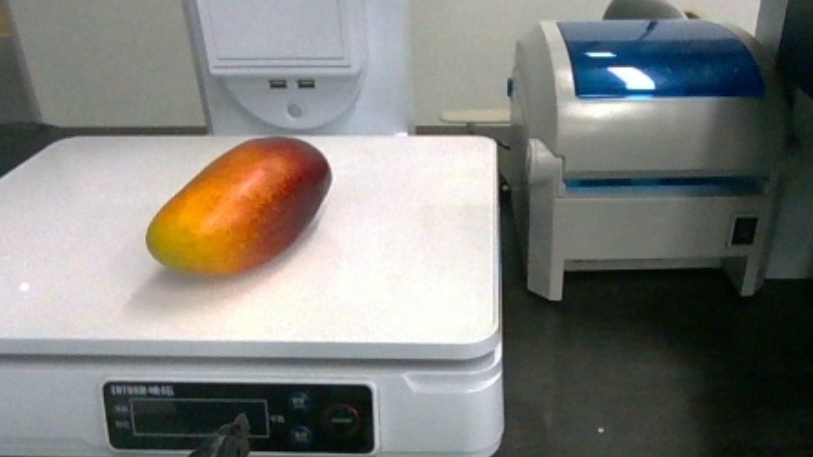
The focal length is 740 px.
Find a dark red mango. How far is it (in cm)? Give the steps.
Position in the image: (242, 206)
Opposite edges: (203, 167), (281, 251)
Apparent span = √((281 - 203)² + (251 - 167)²) = 115 px
Actual span ≈ 5.9 cm
Distance from the camera = focal length · actual span / apparent span = 740 · 5.9 / 115 = 38.0 cm
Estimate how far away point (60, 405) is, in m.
0.36
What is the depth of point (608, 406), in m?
0.44
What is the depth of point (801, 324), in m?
0.51
